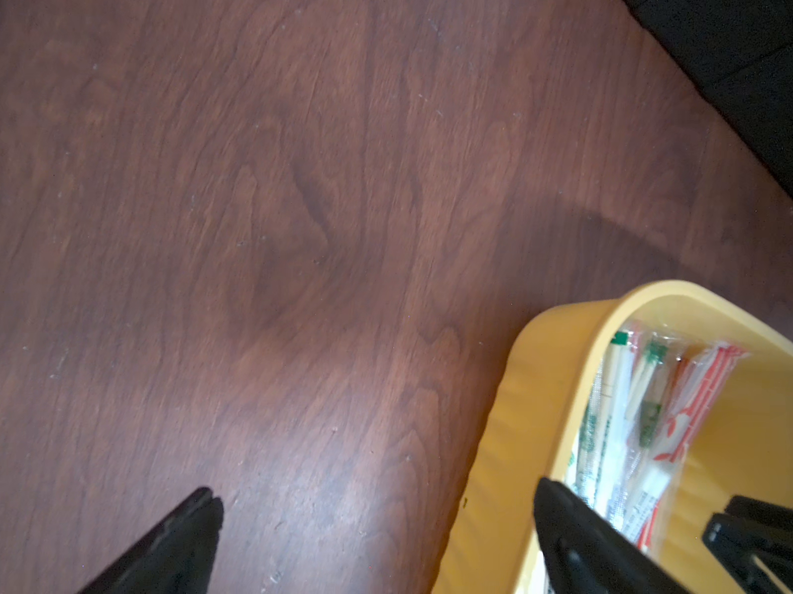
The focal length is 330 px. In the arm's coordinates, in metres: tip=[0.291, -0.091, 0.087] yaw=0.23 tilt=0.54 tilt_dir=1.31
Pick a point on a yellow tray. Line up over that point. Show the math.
Yellow tray: pixel (761, 446)
Where the gripper would land: (344, 408)
Gap right in the picture ≈ 0.228 m
Gap up in the picture ≈ -0.028 m
Picture right, in the arm's axes = (cos(yaw), sin(yaw)) = (cos(0.23), sin(0.23)) = (0.974, 0.228)
Picture up, in the arm's axes = (-sin(yaw), cos(yaw)) = (-0.228, 0.974)
Move = gap right × picture right + gap up × picture up = 0.228 × (0.974, 0.228) + (-0.028) × (-0.228, 0.974) = (0.228, 0.025) m
New position = tip + move = (0.291, -0.091) + (0.228, 0.025) = (0.519, -0.066) m
Length of the move = √(0.228² + 0.025²) = 0.229 m
Already lined up (within 0.02 m)? 0.229 ≥ 0.02, so no
